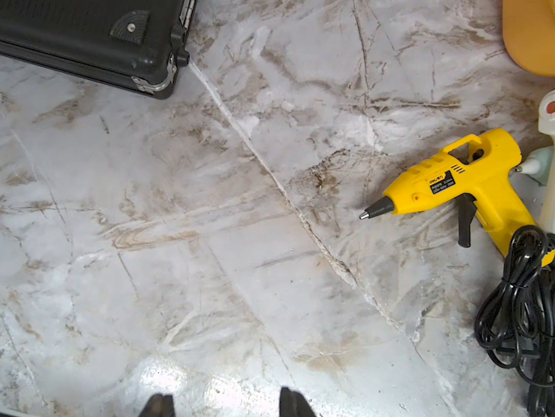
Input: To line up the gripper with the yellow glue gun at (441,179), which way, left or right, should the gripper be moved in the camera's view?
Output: Right
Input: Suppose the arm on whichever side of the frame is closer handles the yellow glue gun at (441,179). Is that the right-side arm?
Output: Yes
